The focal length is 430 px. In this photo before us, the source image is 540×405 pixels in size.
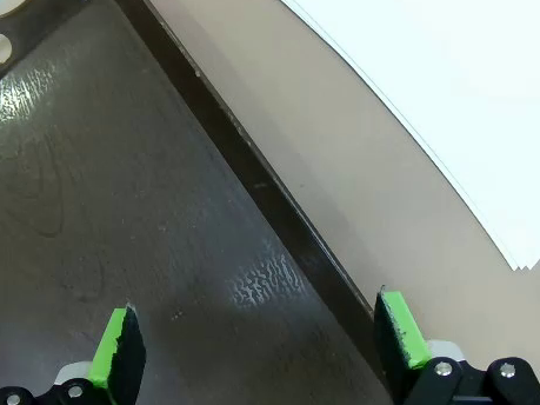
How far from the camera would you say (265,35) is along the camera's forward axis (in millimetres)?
250

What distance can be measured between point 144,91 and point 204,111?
0.046 metres

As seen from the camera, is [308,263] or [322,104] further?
[322,104]

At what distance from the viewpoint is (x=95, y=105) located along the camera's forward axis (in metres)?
0.250

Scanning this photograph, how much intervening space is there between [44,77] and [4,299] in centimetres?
15.6

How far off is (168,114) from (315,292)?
134mm

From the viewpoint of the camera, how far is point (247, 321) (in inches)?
9.15

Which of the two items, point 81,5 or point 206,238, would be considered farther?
point 81,5

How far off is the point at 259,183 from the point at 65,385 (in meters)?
0.151

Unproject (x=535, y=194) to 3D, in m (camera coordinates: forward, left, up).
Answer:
(0.229, -0.166, 0.002)

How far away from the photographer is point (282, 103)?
0.245 metres

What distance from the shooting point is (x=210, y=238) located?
0.778 feet

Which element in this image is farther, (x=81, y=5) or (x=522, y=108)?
(x=81, y=5)

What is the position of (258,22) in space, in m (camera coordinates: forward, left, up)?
(0.251, 0.006, 0.113)

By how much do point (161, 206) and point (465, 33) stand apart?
0.220 metres

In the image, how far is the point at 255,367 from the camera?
0.755 feet

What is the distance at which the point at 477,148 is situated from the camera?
0.234m

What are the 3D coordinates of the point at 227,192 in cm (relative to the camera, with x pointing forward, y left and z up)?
(23.8, 2.4, 0.6)

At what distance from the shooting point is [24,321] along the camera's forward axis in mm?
242

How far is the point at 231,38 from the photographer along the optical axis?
9.88 inches

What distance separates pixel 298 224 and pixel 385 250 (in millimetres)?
57
